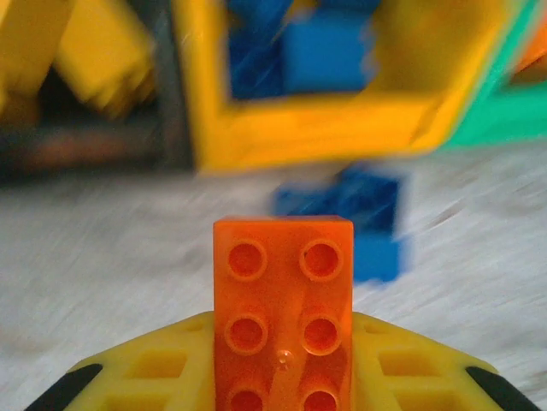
sensor-to-pixel <411, 63> distance (cm): 16.9
nearer the camera, pixel <55, 91> or pixel <512, 371>: pixel <55, 91>
real distance pixel <512, 371> to pixel <8, 226> (cm): 29.3
range to pixel <104, 191> (cm): 16.6
pixel <369, 324> depth (cm): 8.0
distance camera to pixel <414, 128> (cm): 15.9
distance from pixel <369, 324> to pixel <104, 191> (cm): 14.3
